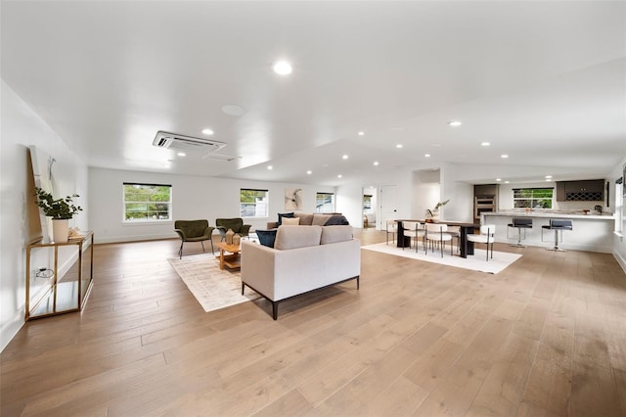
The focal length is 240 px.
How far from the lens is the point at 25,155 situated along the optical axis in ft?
8.11

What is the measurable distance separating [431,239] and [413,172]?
4489 millimetres

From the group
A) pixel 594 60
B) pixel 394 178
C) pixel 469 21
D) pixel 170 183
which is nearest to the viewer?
pixel 469 21

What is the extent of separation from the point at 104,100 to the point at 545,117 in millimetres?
5045

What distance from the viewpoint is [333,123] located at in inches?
122

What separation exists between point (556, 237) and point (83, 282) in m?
9.93

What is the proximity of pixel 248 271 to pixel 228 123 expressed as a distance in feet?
6.28

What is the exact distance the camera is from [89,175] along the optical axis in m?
6.84

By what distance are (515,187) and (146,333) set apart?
11.7 metres

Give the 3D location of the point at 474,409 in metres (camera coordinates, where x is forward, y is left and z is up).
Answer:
(1.41, -0.95, -1.18)

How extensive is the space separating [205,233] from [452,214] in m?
7.91

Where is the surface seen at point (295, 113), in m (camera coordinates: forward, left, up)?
(2.74, 0.19, 1.09)

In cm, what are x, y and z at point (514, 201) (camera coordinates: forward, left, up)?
(923, -772, 28)

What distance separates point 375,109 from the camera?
8.54ft

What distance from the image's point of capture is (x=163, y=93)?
2.23 metres

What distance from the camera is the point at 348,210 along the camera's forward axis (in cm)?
1216

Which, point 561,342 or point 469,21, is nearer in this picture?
point 469,21

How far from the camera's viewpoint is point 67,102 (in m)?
2.43

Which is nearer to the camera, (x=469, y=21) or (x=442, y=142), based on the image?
(x=469, y=21)

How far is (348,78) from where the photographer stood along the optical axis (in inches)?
77.4

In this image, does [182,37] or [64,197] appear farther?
[64,197]

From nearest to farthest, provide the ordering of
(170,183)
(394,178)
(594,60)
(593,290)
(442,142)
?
(594,60)
(593,290)
(442,142)
(170,183)
(394,178)

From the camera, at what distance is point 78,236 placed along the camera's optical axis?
2.98 metres
